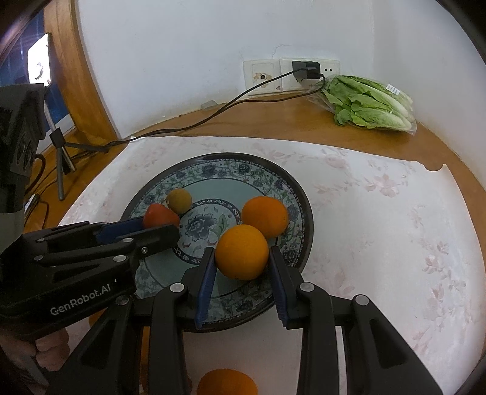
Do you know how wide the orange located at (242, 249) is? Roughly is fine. About 3 centimetres, judging by the image.
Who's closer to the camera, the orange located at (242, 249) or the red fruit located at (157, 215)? The orange is nearer the lens.
